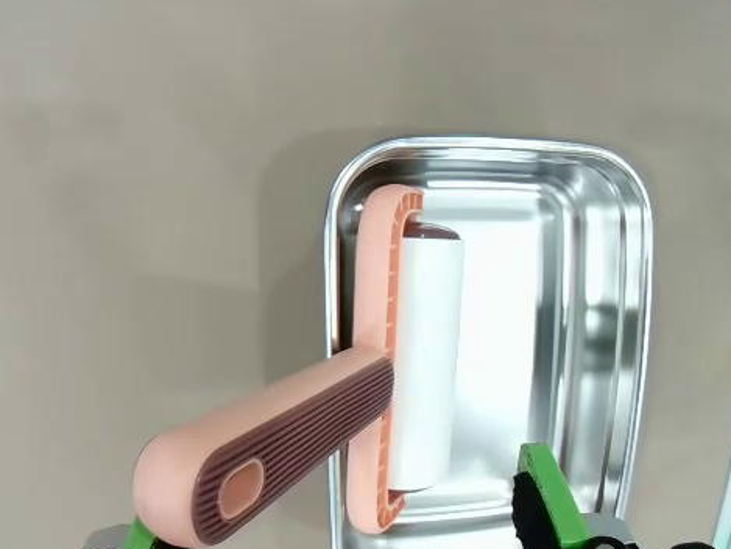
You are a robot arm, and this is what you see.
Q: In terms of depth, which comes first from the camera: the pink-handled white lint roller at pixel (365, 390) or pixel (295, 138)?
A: The pink-handled white lint roller at pixel (365, 390).
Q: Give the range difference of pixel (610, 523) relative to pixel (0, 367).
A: -12.5 centimetres.
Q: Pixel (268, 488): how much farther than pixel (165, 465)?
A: 2.3 centimetres.
